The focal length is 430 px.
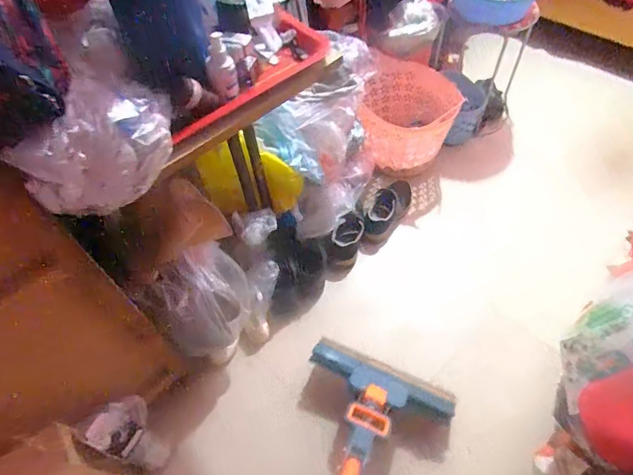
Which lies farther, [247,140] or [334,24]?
[334,24]

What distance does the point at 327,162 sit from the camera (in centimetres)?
130.1

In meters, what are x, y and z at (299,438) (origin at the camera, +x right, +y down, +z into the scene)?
(-0.046, 0.539, 1.170)

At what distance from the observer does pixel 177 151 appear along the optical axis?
668 mm

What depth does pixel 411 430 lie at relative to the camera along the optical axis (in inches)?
42.97

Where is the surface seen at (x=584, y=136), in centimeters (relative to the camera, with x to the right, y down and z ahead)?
(111.5, -42.1, 181.1)

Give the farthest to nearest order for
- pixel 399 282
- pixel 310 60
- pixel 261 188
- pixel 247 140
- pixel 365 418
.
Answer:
pixel 399 282 > pixel 261 188 > pixel 247 140 > pixel 365 418 > pixel 310 60

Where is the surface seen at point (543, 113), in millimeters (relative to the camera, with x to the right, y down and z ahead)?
(967, -527, 1852)

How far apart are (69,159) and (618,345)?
2.976 feet

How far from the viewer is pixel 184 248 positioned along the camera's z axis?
3.189 feet

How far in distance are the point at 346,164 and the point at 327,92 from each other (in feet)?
0.927

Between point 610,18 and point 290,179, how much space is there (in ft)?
5.375

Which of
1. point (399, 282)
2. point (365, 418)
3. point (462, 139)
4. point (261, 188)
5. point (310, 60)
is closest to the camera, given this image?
point (310, 60)

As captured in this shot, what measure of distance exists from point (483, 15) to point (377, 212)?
839 millimetres

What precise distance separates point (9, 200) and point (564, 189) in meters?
1.762

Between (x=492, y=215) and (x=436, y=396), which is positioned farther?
(x=492, y=215)

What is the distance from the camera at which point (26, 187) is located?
0.558 meters

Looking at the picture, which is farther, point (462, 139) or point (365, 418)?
point (462, 139)

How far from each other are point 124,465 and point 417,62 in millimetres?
1550

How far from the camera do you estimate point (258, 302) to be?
1280 millimetres

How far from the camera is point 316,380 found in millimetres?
1228

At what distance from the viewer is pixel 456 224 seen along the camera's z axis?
61.53 inches

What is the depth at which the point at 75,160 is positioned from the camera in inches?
21.09
